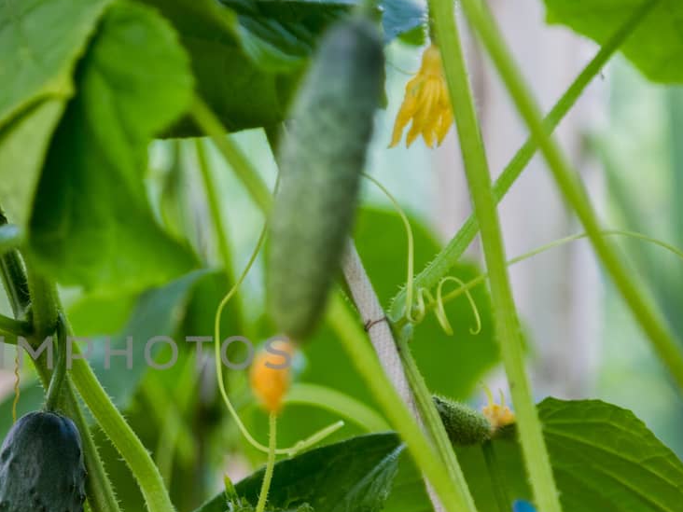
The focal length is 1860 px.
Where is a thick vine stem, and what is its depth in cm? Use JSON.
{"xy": [497, 273], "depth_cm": 41.2}
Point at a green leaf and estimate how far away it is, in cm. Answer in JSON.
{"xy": [594, 502], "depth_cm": 55.8}
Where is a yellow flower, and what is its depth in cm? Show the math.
Position in the image: (425, 103)
Endpoints: (412, 144), (436, 47)
Apparent span = √((436 − 412)² + (144 − 47)²) = 100 px
True span ≈ 2.4 cm
Depth = focal length × true span / apparent span = 1860 × 2.4 / 100 = 44.6 cm
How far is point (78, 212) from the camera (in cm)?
40.9
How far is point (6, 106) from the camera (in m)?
0.406
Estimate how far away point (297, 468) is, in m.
0.526
